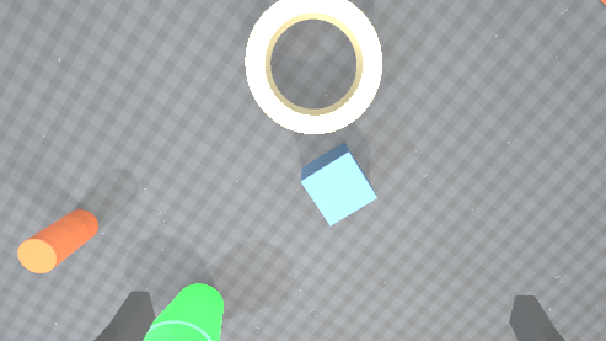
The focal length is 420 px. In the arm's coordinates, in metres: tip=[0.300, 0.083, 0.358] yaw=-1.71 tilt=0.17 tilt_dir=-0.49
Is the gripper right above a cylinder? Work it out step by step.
Cylinder: pixel (57, 241)
Spot straight below the gripper: (317, 141)
Offset right in the image ≈ -0.215 m
Offset up in the image ≈ -0.070 m
Image right, in the arm's axes = (cos(yaw), sin(yaw)) = (cos(-1.71), sin(-1.71)) = (-0.139, -0.990)
Image up, in the arm's axes = (-sin(yaw), cos(yaw)) = (0.990, -0.139)
Move = offset right * image right + offset up * image up = -0.215 * (-0.139, -0.990) + (-0.070) * (0.990, -0.139) = (-0.039, 0.223) m
Target = tip + move = (0.300, 0.083) + (-0.039, 0.223) = (0.261, 0.306) m
Distance to move = sqrt((-0.039)^2 + 0.223^2) = 0.226 m
Lined up (within 0.02 m)? 0.226 >= 0.02, so no
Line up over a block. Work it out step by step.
Block: pixel (337, 184)
Spot straight below the gripper: (317, 141)
Offset right in the image ≈ 0.016 m
Offset up in the image ≈ -0.028 m
Image right, in the arm's axes = (cos(yaw), sin(yaw)) = (cos(-1.71), sin(-1.71)) = (-0.139, -0.990)
Image up, in the arm's axes = (-sin(yaw), cos(yaw)) = (0.990, -0.139)
Move = offset right * image right + offset up * image up = 0.016 * (-0.139, -0.990) + (-0.028) * (0.990, -0.139) = (-0.030, -0.012) m
Target = tip + move = (0.300, 0.083) + (-0.030, -0.012) = (0.270, 0.071) m
Distance to move = sqrt((-0.030)^2 + (-0.012)^2) = 0.032 m
Lined up before the move (within 0.02 m)? 0.032 >= 0.02, so no
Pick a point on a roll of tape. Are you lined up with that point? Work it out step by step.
Roll of tape: pixel (314, 8)
Spot straight below the gripper: (317, 141)
Offset right in the image ≈ -0.002 m
Offset up in the image ≈ 0.109 m
Image right, in the arm's axes = (cos(yaw), sin(yaw)) = (cos(-1.71), sin(-1.71)) = (-0.139, -0.990)
Image up, in the arm's axes = (-sin(yaw), cos(yaw)) = (0.990, -0.139)
Move = offset right * image right + offset up * image up = -0.002 * (-0.139, -0.990) + 0.109 * (0.990, -0.139) = (0.108, -0.013) m
Target = tip + move = (0.300, 0.083) + (0.108, -0.013) = (0.408, 0.070) m
Distance to move = sqrt(0.108^2 + (-0.013)^2) = 0.109 m
Lined up (within 0.02 m)? 0.109 >= 0.02, so no
